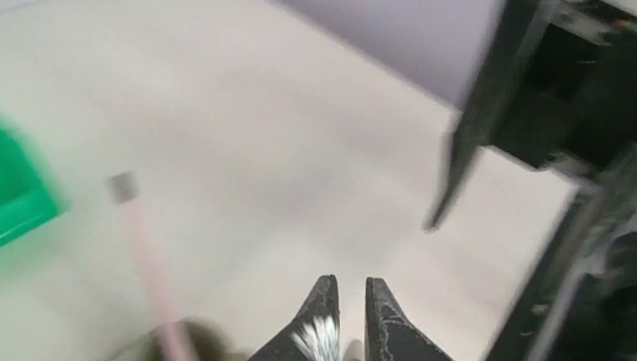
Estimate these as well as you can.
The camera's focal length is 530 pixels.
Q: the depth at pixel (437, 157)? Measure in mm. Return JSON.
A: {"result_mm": 682}
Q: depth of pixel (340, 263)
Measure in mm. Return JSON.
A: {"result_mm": 527}
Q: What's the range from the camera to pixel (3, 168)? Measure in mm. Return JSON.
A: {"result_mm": 501}
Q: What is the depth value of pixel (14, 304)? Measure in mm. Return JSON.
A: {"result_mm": 433}
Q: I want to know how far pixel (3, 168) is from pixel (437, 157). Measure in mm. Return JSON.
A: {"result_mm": 478}
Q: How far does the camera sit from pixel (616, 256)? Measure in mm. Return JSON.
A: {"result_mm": 441}
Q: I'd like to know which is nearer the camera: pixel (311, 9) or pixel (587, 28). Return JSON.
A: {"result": "pixel (587, 28)"}
